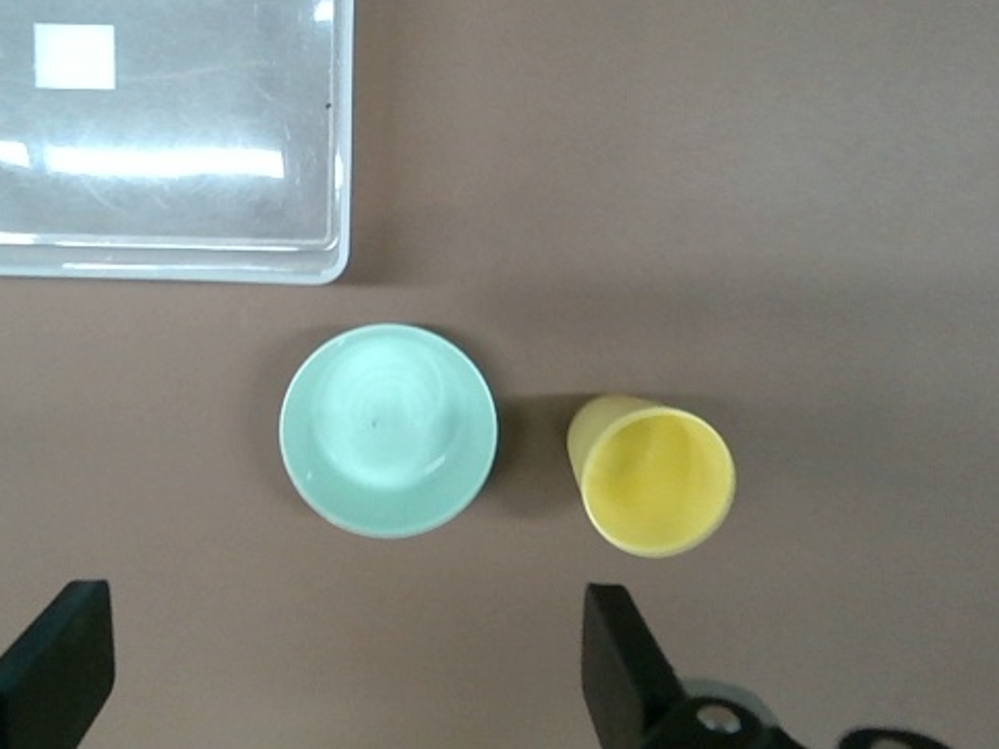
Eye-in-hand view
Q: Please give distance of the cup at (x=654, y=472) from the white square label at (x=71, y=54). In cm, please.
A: As the crow flies, the cup at (x=654, y=472) to the white square label at (x=71, y=54) is 41.2 centimeters.
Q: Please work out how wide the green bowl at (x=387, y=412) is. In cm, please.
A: Width-wise, the green bowl at (x=387, y=412) comes in at 12.3 centimeters.
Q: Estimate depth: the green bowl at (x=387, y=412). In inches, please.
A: The z-distance from the camera to the green bowl at (x=387, y=412) is 19.1 inches.
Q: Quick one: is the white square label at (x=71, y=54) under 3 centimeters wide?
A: No
